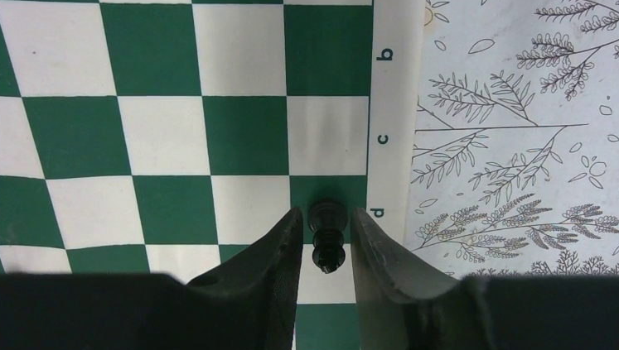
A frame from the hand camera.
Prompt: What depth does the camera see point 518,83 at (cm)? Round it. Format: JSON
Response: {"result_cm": 15}

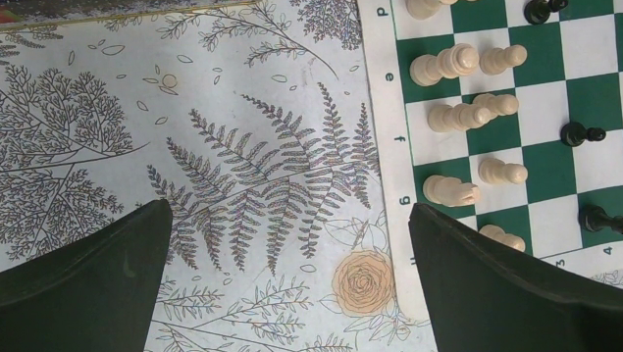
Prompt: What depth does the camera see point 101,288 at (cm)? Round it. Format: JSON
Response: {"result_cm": 9}

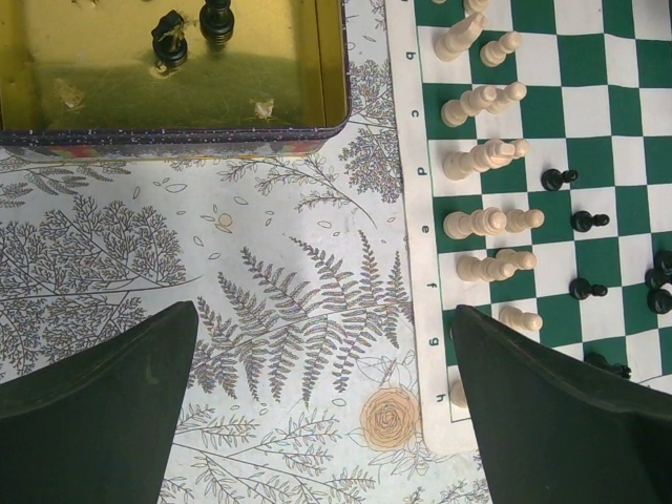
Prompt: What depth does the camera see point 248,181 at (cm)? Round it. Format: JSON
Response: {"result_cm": 26}

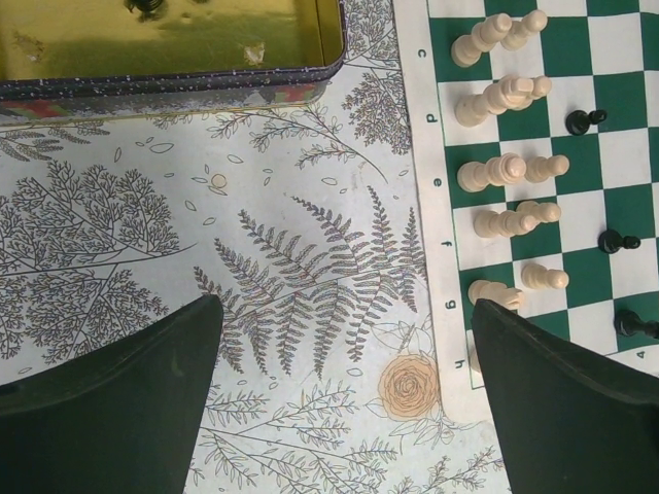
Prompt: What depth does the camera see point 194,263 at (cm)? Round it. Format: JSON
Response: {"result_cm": 23}

